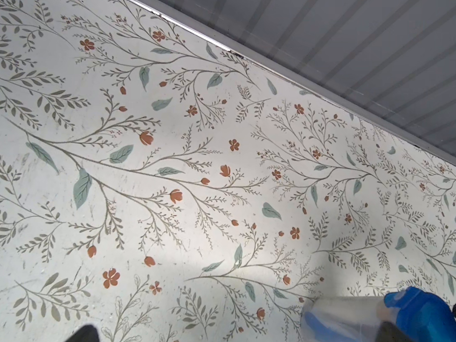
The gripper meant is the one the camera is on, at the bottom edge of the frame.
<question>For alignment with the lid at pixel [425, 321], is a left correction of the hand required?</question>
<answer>no</answer>
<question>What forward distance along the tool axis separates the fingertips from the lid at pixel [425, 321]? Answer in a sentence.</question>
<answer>In the gripper's forward direction, the gap from the tips to the lid at pixel [425, 321] measures 9.5 centimetres.</answer>
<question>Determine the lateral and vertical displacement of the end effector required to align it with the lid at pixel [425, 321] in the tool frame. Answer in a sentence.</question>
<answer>The alignment correction needed for the lid at pixel [425, 321] in the end effector's frame is 16.0 centimetres to the right and 11.6 centimetres down.</answer>
